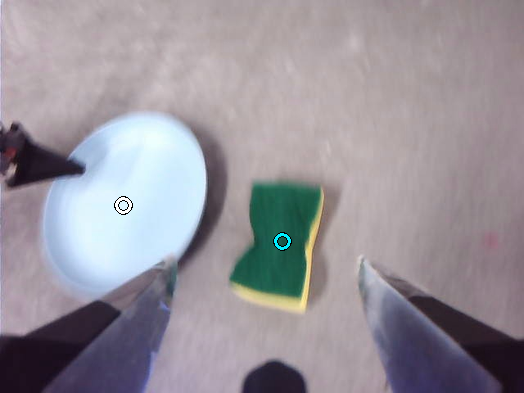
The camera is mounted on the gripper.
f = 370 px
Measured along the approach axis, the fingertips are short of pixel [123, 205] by twenty-seven centimetres.
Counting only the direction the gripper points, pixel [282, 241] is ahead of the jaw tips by sixteen centimetres.
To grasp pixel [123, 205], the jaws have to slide left.
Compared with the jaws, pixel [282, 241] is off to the right.
